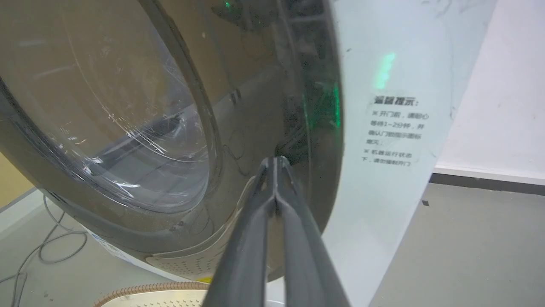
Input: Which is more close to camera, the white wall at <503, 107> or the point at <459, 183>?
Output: white wall at <503, 107>
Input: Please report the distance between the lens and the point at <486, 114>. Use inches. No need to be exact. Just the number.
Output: 22
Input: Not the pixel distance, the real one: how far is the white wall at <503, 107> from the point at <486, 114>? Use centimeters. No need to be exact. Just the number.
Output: 4
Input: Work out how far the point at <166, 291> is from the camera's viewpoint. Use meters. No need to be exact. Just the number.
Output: 0.36
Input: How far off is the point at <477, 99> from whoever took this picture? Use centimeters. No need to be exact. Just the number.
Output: 54
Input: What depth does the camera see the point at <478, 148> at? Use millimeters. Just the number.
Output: 606
